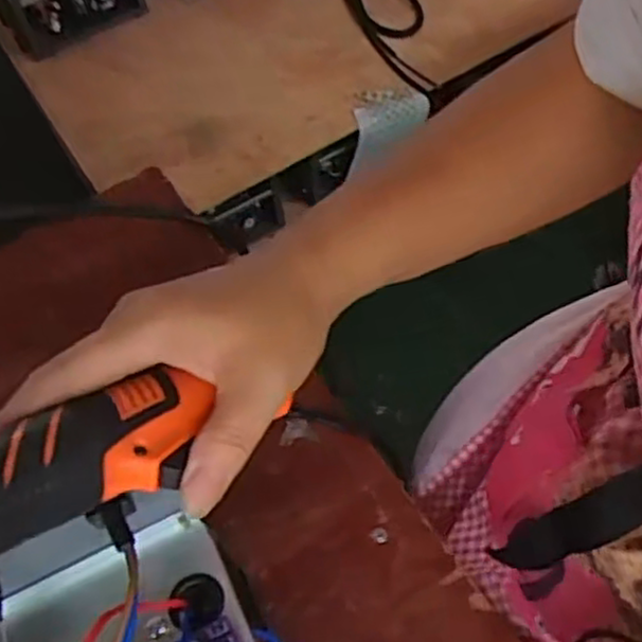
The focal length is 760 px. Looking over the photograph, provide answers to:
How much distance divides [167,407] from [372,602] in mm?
247

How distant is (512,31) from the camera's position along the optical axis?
137.6 centimetres

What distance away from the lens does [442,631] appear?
0.484 m

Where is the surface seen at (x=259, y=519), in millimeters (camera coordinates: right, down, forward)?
(-41, 133, 519)

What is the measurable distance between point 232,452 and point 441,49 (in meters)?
1.213

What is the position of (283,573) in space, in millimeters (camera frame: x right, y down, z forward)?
(-24, 164, 501)

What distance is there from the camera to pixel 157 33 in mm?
1356

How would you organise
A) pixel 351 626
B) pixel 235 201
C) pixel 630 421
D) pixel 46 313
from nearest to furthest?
pixel 630 421, pixel 351 626, pixel 46 313, pixel 235 201

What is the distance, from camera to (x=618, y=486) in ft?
1.056

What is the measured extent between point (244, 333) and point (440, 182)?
0.125m

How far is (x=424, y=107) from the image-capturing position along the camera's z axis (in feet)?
4.348

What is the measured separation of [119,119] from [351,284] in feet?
3.303

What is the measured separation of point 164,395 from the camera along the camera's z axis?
31.9cm

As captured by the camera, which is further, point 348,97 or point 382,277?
point 348,97

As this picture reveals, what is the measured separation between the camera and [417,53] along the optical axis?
1.366 m

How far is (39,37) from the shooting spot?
1.324 metres

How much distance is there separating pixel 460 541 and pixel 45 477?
13.78 inches

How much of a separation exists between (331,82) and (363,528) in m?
0.988

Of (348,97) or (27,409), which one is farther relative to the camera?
(348,97)

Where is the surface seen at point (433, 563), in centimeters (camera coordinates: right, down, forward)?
(7.5, 16.0, 50.2)

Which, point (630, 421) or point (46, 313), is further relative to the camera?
point (46, 313)

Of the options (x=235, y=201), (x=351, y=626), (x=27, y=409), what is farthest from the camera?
(x=235, y=201)

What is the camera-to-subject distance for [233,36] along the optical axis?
1.367 m
